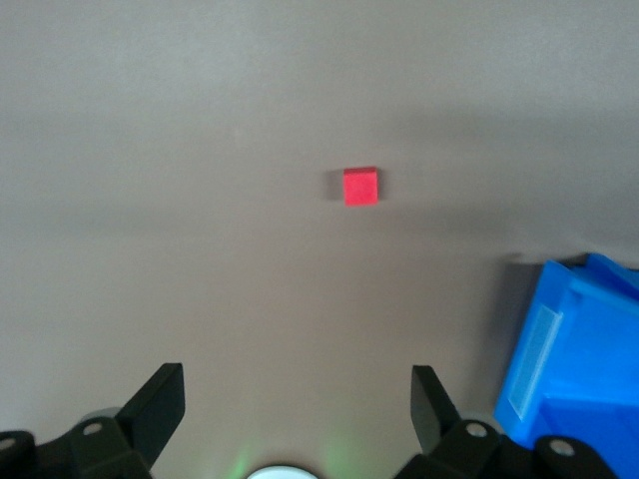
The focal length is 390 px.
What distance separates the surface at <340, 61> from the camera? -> 37.3 cm
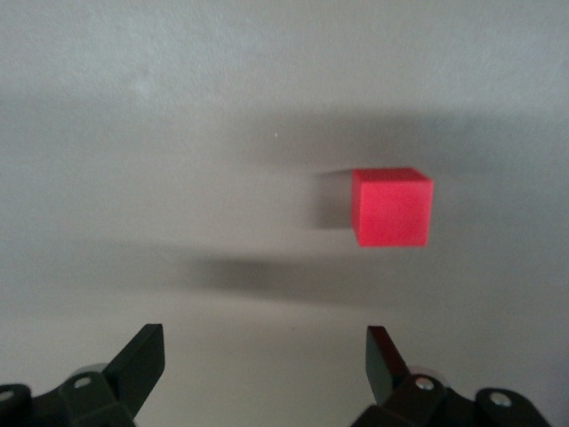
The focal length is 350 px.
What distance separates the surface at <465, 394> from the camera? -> 22.1 cm
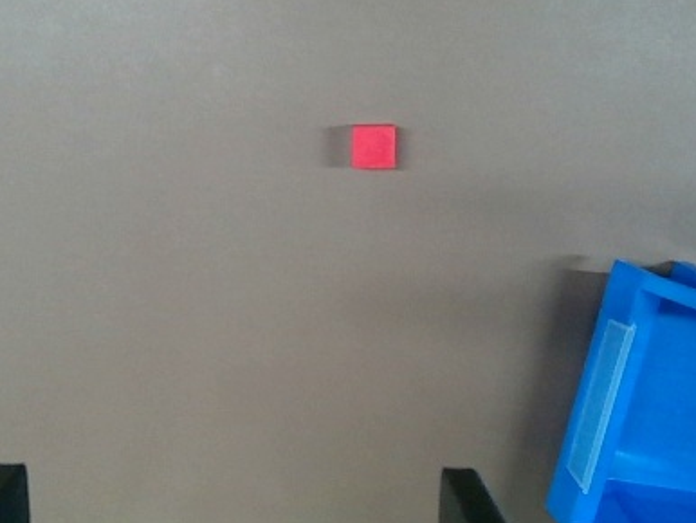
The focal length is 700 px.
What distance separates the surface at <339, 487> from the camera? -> 67.4 cm
